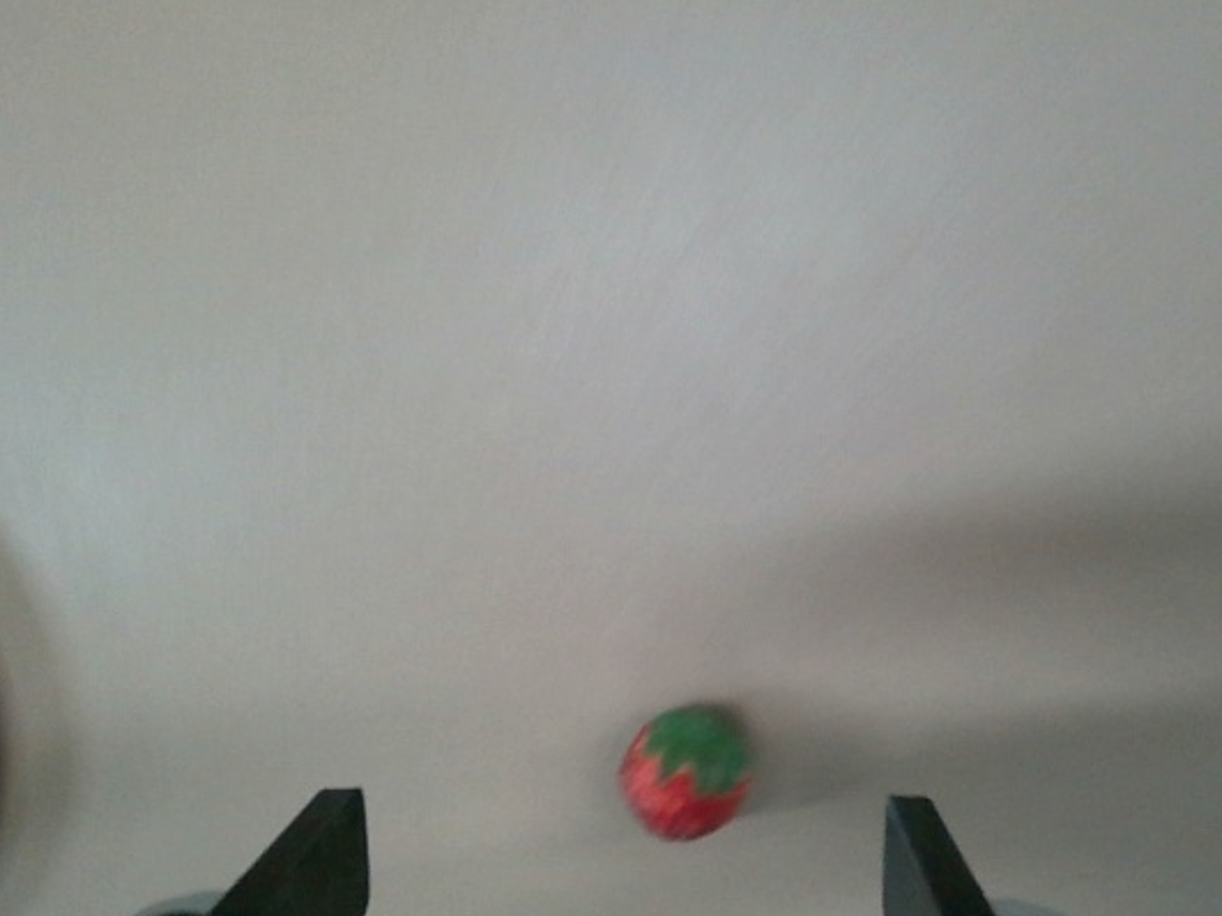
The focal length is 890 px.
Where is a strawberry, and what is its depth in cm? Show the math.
Position in the image: (686, 772)
Opposite edges: (627, 802), (748, 741)
Size in the image = √((748 - 627)² + (802 - 741)²) = 136 px
Real size ≈ 3.4 cm
Depth = focal length · real size / size in the image = 890 · 3.4 / 136 = 22.2 cm
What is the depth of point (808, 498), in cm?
22.3
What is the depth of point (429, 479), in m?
0.252
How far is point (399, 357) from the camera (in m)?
0.249
